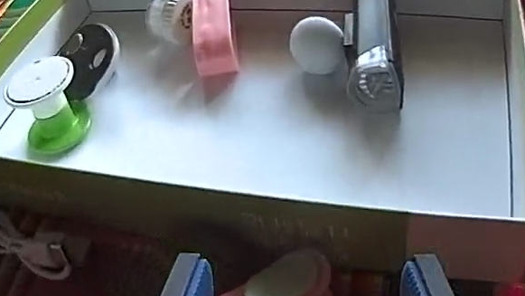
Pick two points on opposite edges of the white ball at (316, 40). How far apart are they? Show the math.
Real span ≈ 2.5 cm
Endpoints: (316, 16), (316, 74)
Apparent span = 74 - 16 = 58 px
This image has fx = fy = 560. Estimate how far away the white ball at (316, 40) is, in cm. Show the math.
Depth = focal length × real span / apparent span = 560 × 2.5 / 58 = 24.1 cm
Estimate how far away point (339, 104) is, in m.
0.237
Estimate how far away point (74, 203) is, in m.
0.194
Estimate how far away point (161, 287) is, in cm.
18.7
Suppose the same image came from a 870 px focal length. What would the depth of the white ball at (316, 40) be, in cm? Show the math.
Depth = focal length × real span / apparent span = 870 × 2.5 / 58 = 37.5 cm
